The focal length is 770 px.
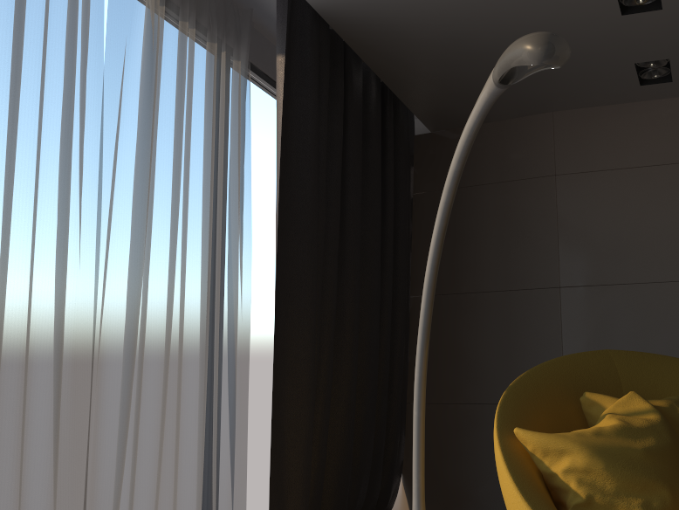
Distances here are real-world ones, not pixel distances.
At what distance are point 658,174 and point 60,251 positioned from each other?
10.7ft

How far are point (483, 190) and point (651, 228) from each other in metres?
1.10

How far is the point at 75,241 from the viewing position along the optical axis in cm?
270

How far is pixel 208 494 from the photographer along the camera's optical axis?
340 centimetres

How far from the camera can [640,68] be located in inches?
159

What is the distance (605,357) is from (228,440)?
1691 millimetres

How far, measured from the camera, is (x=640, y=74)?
4.09 metres

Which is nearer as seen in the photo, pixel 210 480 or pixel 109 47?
pixel 109 47

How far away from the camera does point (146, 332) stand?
310 centimetres

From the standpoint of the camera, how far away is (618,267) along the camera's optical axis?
4.35 m

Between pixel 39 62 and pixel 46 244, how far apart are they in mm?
573

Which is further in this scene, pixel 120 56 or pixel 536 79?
pixel 536 79

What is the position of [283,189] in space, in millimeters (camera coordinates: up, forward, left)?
(290, 3451, 240)

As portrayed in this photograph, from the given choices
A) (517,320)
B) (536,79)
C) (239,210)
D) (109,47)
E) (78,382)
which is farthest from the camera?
(517,320)

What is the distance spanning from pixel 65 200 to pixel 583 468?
185cm

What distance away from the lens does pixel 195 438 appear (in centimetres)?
330

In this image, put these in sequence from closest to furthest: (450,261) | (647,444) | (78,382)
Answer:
1. (647,444)
2. (78,382)
3. (450,261)

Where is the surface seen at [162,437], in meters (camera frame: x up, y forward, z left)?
(-0.69, 3.06, 0.66)

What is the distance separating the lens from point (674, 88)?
417 cm

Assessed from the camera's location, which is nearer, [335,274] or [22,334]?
[22,334]

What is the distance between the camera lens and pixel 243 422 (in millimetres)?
3703

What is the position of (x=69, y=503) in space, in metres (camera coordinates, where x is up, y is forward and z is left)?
(-0.79, 2.65, 0.85)

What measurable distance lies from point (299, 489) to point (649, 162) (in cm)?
272
